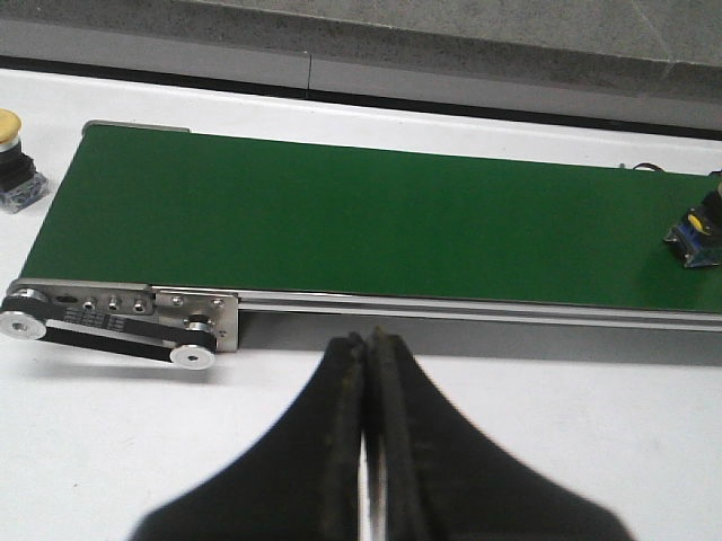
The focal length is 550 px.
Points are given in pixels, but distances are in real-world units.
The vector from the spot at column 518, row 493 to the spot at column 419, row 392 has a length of 2.9 cm.
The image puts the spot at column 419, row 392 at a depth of 9.1 cm.
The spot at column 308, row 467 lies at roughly 6.8 cm from the camera.
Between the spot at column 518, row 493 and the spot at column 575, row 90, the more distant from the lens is the spot at column 575, row 90.
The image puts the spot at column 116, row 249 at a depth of 35.1 cm.
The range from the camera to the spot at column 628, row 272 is 40.0 cm.
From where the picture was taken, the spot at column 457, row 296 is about 36.5 cm away.
